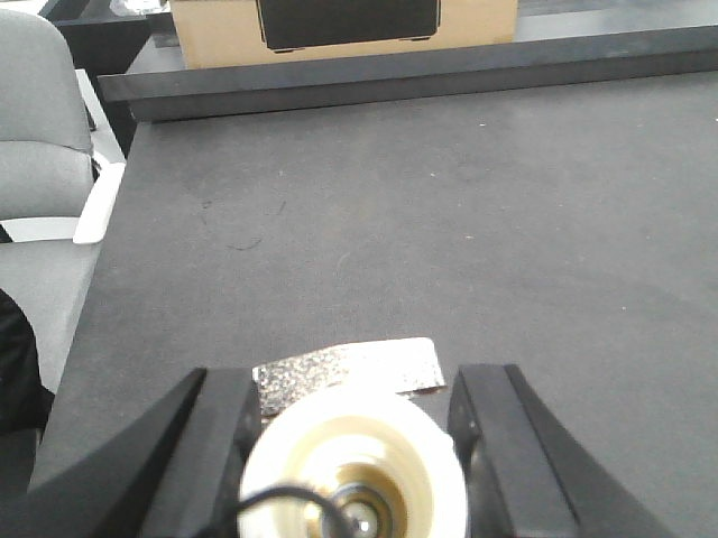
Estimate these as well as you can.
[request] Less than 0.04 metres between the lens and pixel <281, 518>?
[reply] no
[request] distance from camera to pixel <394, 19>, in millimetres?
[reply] 792 millimetres
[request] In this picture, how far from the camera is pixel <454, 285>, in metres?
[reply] 0.585 metres
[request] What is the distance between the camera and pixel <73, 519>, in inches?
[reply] 2.7 inches
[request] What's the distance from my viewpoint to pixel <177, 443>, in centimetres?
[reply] 9.3 centimetres
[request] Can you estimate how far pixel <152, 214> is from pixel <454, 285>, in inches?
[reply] 14.9 inches
